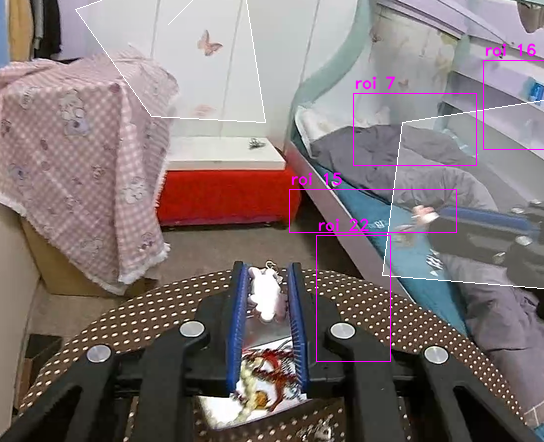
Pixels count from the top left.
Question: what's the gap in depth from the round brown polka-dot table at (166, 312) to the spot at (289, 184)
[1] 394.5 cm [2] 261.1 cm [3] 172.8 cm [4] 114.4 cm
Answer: 4

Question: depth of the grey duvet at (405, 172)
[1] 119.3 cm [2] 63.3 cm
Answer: 1

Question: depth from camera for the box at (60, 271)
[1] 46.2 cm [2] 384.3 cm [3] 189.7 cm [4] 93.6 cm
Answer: 4

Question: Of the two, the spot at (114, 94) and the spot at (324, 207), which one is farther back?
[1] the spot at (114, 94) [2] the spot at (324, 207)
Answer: 2

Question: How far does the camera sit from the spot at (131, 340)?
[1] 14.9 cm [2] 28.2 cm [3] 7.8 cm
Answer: 2

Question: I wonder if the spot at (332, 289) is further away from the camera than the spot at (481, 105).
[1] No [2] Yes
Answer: 1

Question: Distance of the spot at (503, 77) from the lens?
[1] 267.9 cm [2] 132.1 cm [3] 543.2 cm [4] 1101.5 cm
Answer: 2

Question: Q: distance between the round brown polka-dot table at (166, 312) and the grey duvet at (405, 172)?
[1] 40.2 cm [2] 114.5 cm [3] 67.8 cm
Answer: 2

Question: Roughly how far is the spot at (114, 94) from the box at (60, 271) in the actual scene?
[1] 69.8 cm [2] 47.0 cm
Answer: 1

